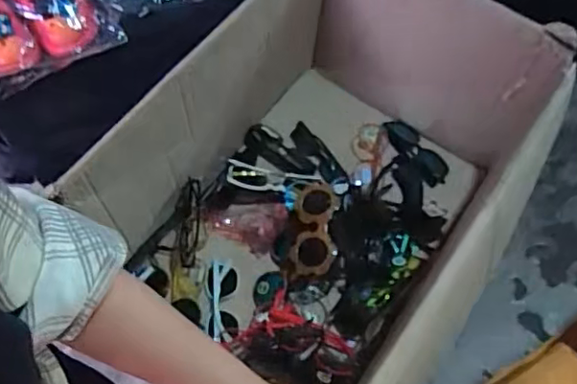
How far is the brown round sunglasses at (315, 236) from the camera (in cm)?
80.0
